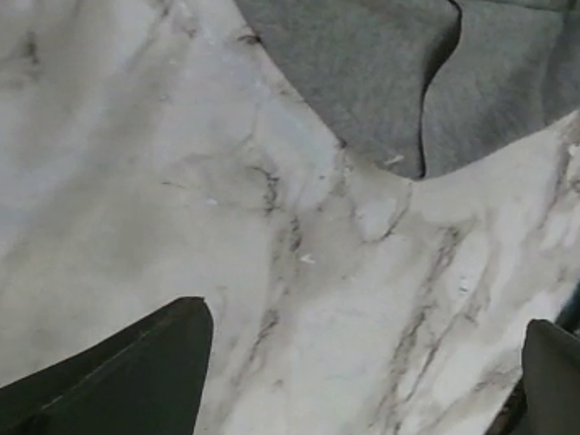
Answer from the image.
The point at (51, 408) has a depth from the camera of 8.8 centimetres.
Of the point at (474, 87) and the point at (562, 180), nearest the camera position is the point at (474, 87).
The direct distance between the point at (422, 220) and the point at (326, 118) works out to 7.0 centimetres.
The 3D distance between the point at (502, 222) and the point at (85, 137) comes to 19.5 centimetres.
